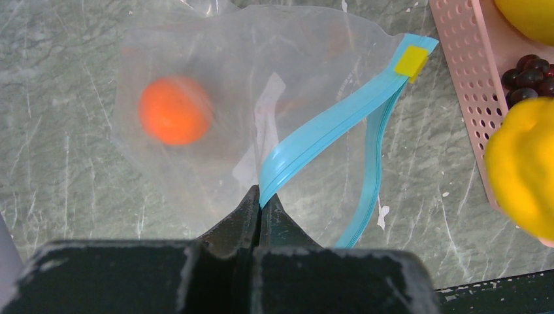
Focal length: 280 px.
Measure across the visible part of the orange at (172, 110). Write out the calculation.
Actual size ≈ 8.1 cm
Endpoints: (139, 114), (211, 107)
Size in the image = √((211 - 139)² + (114 - 107)²) = 72 px
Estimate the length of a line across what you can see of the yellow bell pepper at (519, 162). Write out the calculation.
Actual size ≈ 6.7 cm
Endpoints: (519, 103), (519, 225)
Size in the image = 225 - 103 = 122 px
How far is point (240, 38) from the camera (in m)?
0.33
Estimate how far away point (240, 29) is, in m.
0.33
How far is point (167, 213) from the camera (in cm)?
37.5
